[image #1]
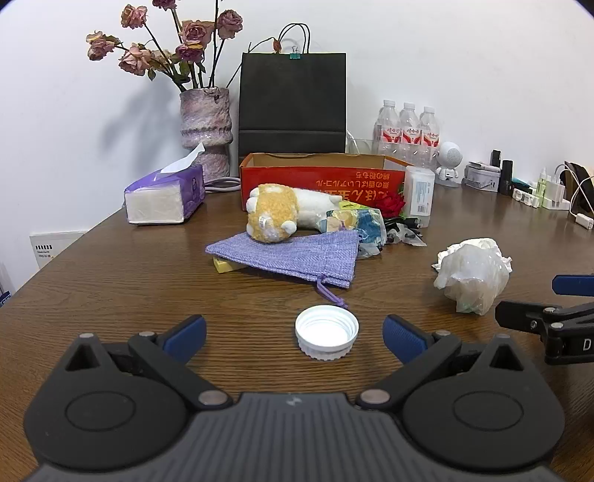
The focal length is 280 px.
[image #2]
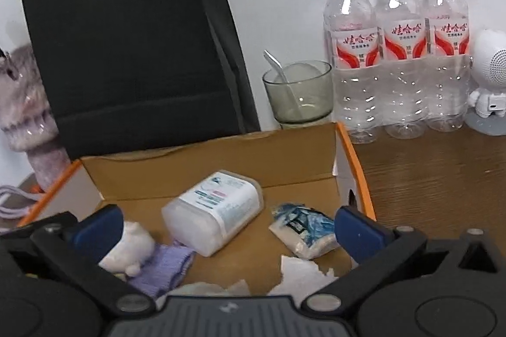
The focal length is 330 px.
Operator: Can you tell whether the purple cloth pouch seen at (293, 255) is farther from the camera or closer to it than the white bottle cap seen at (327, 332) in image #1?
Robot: farther
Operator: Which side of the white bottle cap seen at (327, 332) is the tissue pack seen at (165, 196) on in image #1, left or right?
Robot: left
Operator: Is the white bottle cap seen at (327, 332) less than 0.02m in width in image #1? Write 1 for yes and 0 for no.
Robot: 0
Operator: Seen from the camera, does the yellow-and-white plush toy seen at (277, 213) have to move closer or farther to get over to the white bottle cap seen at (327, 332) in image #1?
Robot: closer
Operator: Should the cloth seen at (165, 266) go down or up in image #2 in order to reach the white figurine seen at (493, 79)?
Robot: up
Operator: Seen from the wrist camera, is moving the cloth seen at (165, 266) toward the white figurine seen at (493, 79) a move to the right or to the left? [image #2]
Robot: right
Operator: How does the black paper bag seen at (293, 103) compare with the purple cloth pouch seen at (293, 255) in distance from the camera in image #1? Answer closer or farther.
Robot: farther
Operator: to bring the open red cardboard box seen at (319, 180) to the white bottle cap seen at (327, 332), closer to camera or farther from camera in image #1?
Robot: closer
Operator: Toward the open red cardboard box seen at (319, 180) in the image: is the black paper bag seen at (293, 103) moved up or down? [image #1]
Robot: down
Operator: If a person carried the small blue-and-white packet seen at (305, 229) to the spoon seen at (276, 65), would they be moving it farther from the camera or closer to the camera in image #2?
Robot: farther
